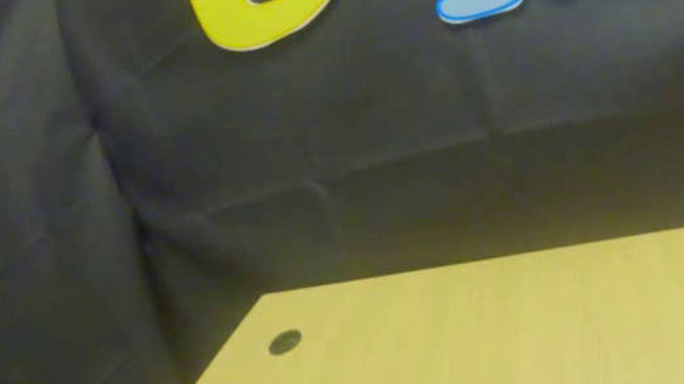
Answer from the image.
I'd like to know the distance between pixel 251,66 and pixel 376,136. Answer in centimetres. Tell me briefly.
About 26.0 cm.

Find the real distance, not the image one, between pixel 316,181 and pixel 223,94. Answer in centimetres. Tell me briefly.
~25.1 cm

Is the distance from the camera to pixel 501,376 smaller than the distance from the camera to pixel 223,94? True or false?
True

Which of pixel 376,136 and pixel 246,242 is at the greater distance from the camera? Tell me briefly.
Pixel 246,242, it's more distant.

